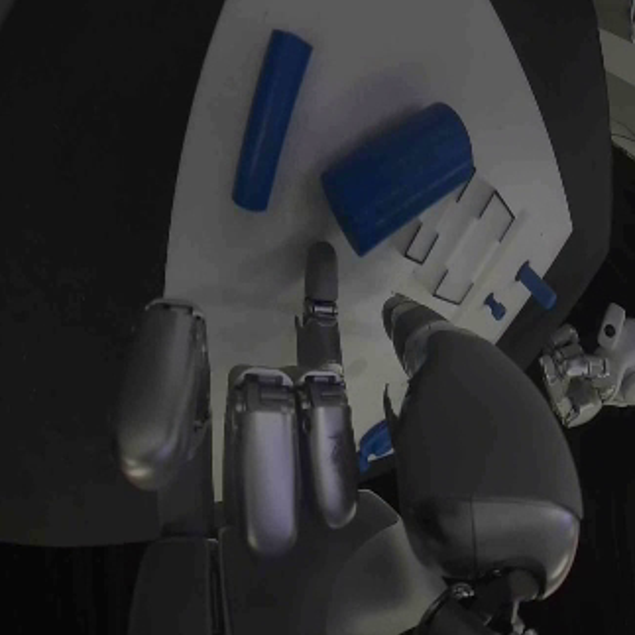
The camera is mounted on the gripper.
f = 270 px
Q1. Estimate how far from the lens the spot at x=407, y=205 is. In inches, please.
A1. 3.9 in

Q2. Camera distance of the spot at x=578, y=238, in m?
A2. 0.266 m

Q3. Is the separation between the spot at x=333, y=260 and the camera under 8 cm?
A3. no

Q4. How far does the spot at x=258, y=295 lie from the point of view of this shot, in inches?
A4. 5.3 in

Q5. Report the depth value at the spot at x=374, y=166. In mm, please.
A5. 94 mm

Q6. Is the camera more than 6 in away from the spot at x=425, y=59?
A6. no

